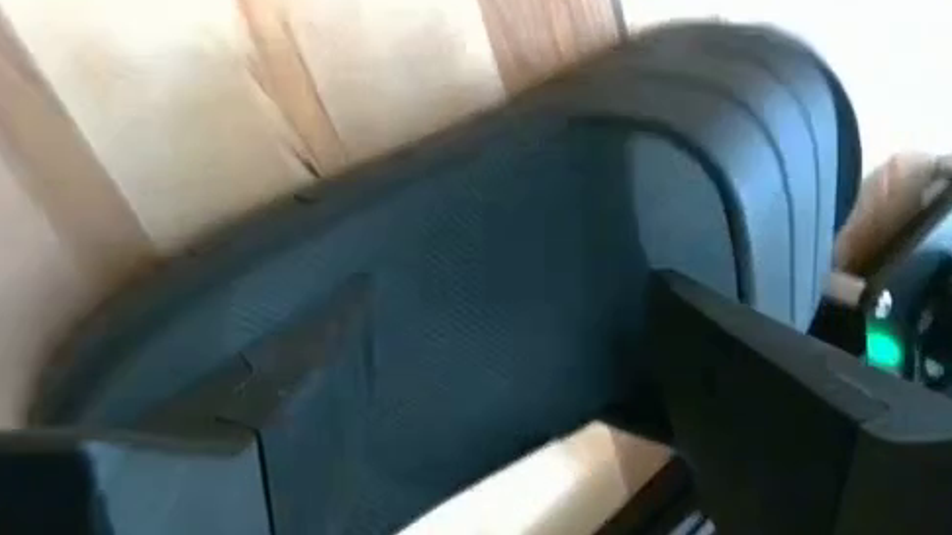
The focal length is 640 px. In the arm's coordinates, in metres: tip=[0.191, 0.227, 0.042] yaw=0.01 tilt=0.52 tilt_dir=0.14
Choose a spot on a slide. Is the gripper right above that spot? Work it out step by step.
Slide: pixel (471, 285)
Where the gripper would land: (455, 246)
Gap right in the picture ≈ 0.003 m
Gap up in the picture ≈ -0.008 m
Picture right, in the arm's axes = (cos(yaw), sin(yaw)) = (cos(0.01), sin(0.01)) = (1.000, 0.010)
Picture up, in the arm's axes = (-sin(yaw), cos(yaw)) = (-0.010, 1.000)
Move = gap right · picture right + gap up · picture up = 0.003 · (1.000, 0.010) + (-0.008) · (-0.010, 1.000) = (0.003, -0.008) m
New position = tip + move = (0.191, 0.227) + (0.003, -0.008) = (0.194, 0.219) m
Length of the move = √(0.003² + (-0.008)²) = 0.009 m
Lined up (within 0.02 m)? 0.009 < 0.02, so yes
